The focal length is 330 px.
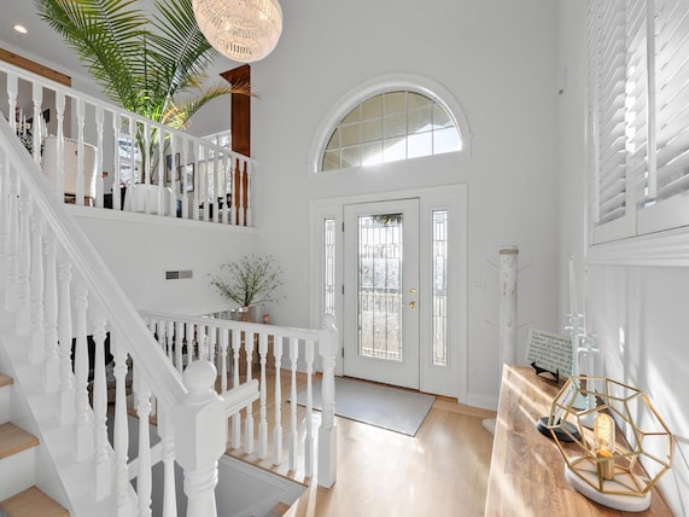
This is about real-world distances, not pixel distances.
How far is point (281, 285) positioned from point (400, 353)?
162cm

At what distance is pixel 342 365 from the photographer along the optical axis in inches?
141

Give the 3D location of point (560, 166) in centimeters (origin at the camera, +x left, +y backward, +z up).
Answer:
(-167, -246, 71)

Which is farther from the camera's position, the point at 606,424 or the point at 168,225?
the point at 168,225

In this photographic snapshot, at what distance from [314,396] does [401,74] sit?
3265mm

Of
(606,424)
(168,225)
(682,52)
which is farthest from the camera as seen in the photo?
(168,225)

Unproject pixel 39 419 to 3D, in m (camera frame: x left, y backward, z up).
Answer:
(1.08, -1.21, -0.57)

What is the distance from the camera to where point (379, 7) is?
3.41 metres

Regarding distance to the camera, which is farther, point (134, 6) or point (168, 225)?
point (134, 6)

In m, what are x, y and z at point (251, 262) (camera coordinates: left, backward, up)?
(1.11, -4.01, -0.05)

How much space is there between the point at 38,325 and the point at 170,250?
1.86 m

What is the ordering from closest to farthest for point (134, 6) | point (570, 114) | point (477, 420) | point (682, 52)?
point (682, 52) < point (570, 114) < point (477, 420) < point (134, 6)

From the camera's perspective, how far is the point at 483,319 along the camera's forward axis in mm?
2873

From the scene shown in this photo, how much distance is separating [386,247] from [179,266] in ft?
6.70

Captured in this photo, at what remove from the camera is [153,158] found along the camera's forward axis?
128 inches

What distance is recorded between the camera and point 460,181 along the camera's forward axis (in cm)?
299

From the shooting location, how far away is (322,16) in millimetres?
3765

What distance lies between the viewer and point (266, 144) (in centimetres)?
416

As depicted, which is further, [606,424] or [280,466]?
[280,466]

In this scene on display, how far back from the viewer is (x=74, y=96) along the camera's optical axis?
2538mm

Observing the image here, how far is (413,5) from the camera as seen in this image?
3.23 metres

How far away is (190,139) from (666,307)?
3714mm

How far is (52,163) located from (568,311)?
12.5ft
